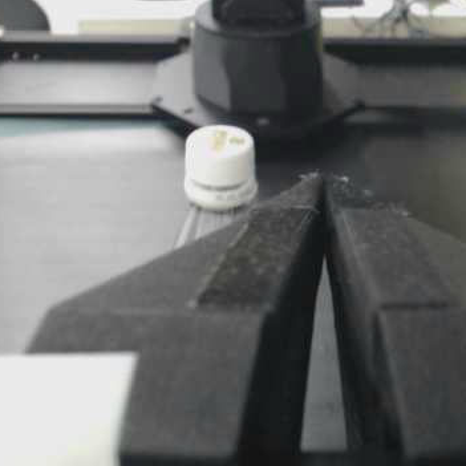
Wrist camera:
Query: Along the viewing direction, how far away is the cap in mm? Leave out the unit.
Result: 375
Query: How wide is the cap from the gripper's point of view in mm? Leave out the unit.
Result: 32
